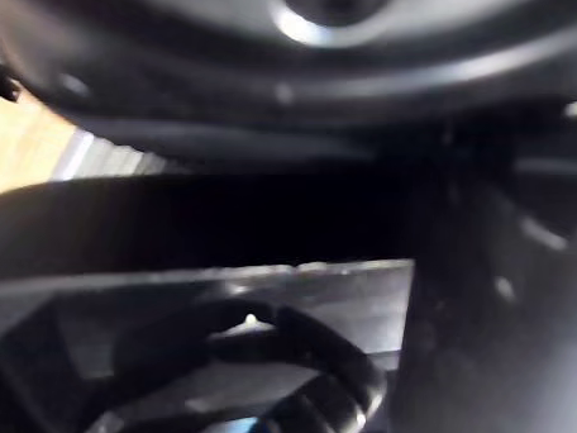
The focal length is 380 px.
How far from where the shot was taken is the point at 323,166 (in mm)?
64

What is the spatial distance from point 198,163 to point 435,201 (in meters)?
0.04

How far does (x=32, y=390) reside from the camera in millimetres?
94

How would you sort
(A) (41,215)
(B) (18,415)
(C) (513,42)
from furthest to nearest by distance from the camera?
1. (B) (18,415)
2. (A) (41,215)
3. (C) (513,42)

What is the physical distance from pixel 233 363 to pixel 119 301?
0.110 feet

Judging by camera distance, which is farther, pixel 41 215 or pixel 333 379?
pixel 333 379

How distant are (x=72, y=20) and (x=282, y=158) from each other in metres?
0.03

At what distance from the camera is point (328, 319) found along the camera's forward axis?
10.3 cm

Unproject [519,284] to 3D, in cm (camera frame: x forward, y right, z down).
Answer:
(4.6, 3.0, 0.9)

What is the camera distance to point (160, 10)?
49 millimetres

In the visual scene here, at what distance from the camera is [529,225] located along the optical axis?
0.04 m

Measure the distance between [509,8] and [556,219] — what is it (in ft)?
0.08

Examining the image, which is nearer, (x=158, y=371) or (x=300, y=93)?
(x=300, y=93)

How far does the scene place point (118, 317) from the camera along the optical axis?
0.306 feet

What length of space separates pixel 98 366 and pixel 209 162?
2.55 inches

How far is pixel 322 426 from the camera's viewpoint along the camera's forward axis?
0.299ft

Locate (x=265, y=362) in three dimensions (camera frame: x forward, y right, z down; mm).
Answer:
(104, -7, 41)

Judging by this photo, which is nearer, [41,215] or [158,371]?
[41,215]

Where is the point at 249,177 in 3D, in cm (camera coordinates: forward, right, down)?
(7.2, -0.7, -0.7)

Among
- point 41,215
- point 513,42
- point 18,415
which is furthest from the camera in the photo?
point 18,415

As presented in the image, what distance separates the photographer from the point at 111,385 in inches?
3.85

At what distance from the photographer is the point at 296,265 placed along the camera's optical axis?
0.213ft

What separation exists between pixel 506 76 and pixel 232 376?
0.311ft
